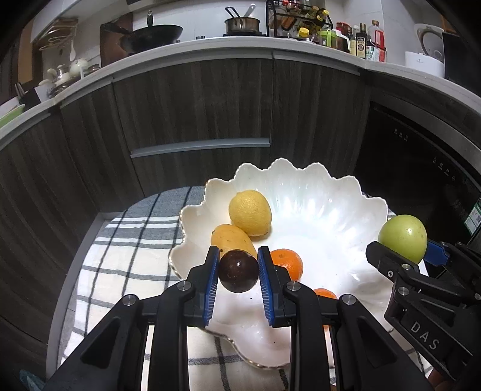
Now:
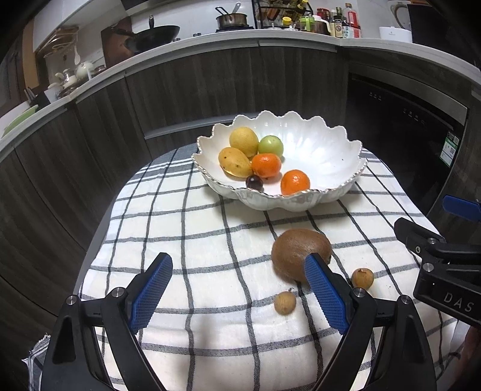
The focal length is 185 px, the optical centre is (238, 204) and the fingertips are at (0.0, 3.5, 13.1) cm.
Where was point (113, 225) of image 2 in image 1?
[80, 309]
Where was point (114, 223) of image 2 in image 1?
[81, 306]
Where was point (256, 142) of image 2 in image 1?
[267, 220]
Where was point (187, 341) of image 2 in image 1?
out of view
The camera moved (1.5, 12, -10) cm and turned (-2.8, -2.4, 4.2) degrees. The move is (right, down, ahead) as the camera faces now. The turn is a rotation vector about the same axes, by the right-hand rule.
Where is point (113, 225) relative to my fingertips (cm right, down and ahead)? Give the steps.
Match in image 1: (80, 309)
Lens distortion: too large to triangulate
Depth by eye ≈ 27.4 cm
Right of the camera ≈ -22.4 cm
Down from the camera ≈ 3.8 cm
From the fingertips = (right, down, depth) - fingertips = (-22.4, 3.8, 27.4) - (0.0, 3.5, 13.1) = (-22.4, 0.3, 14.3) cm
Would closing now pinch that exact spot? no
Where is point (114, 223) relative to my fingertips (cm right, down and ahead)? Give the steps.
Match in image 1: (81, 306)
Lens distortion: too large to triangulate
Depth by eye ≈ 27.7 cm
Right of the camera ≈ -22.3 cm
Down from the camera ≈ 3.5 cm
From the fingertips = (right, down, depth) - fingertips = (-22.3, 3.5, 27.7) - (0.0, 3.5, 13.1) = (-22.3, 0.0, 14.6) cm
Would closing now pinch that exact spot? no
